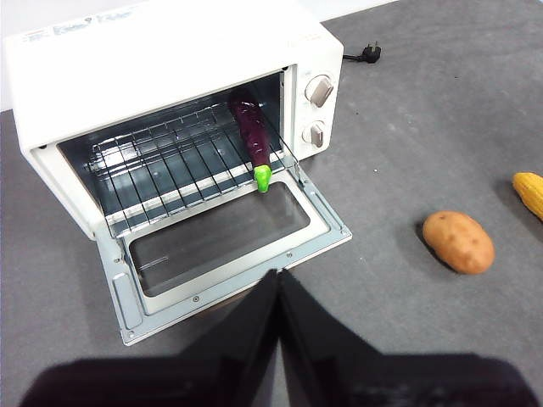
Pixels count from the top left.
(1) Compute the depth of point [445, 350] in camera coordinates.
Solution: 44.9 cm, roughly.
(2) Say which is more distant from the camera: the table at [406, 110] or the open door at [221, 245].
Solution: The table sits farther back.
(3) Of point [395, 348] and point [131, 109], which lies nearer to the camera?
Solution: Point [131, 109] is closest.
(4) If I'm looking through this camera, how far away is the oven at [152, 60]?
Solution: Estimated at 43.7 cm.
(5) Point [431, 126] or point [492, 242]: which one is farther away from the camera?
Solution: Point [431, 126], I'd say.
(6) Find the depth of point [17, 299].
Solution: About 49.1 cm from the camera.
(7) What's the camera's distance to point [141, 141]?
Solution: It's roughly 58.7 cm from the lens.
